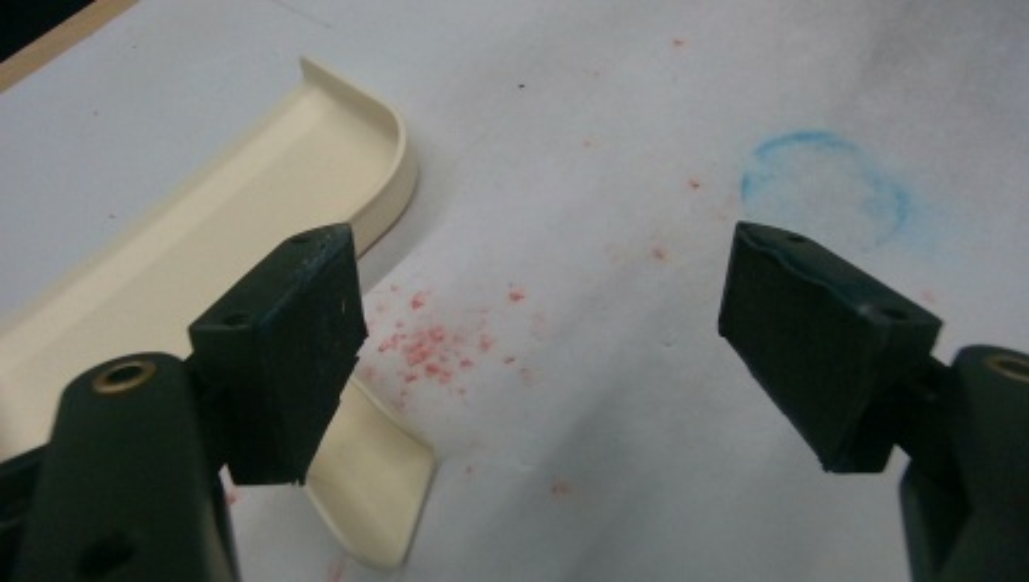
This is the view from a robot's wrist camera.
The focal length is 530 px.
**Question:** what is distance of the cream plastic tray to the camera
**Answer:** 0.216 m.

